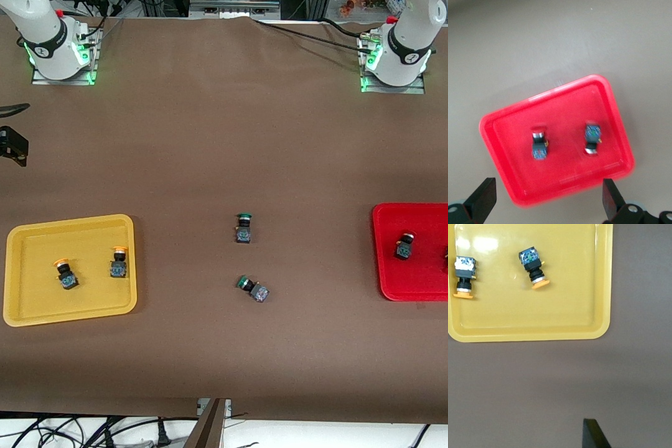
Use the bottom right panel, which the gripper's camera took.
Operator: Advance the TCP 6 inches along its approach direction: would it remain short of the yellow tray at <527, 315>? Yes or no?
Robot: Yes.
Operator: Work out how much the end effector should move sideways and vertically to point at the yellow tray at <527, 315>.
Robot: 0.5 inches right; 2.1 inches up.
